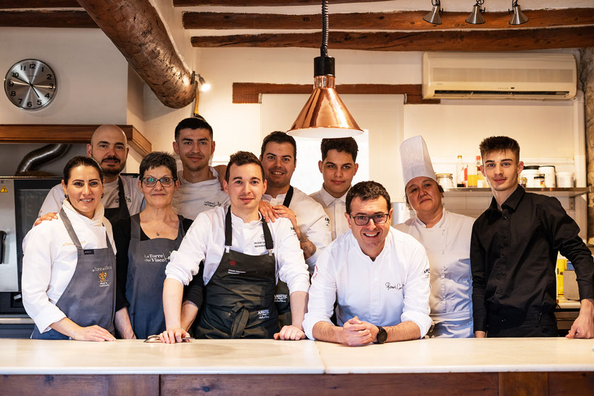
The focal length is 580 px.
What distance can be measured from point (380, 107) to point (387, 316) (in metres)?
3.07

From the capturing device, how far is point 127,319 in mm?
2777

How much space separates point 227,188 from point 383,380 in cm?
136

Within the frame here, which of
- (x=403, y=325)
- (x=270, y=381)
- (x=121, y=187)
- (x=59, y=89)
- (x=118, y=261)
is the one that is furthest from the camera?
(x=59, y=89)

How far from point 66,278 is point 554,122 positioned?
14.7 feet

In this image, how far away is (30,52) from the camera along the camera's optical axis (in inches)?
179

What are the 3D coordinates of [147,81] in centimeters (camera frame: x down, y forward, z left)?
(-85, 425, 109)

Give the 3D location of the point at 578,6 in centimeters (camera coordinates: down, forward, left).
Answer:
(-155, 474, -228)

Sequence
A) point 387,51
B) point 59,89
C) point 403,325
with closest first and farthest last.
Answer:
point 403,325, point 59,89, point 387,51

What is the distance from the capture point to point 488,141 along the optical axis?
2.88m

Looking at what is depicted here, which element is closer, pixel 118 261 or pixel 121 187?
pixel 118 261

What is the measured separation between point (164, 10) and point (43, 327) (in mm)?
2302

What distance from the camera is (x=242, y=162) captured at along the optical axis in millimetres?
2744

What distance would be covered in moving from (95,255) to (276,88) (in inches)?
120

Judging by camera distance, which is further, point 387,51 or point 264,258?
point 387,51

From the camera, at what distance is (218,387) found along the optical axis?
5.96 feet

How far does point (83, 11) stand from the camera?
14.6ft

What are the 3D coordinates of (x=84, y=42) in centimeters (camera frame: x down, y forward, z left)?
(-121, 457, 166)

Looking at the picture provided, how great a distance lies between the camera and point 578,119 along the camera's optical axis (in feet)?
17.5

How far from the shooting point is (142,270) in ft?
9.19

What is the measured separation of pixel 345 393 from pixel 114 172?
2152mm

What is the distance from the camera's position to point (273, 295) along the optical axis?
9.04ft

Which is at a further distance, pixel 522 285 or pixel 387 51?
pixel 387 51
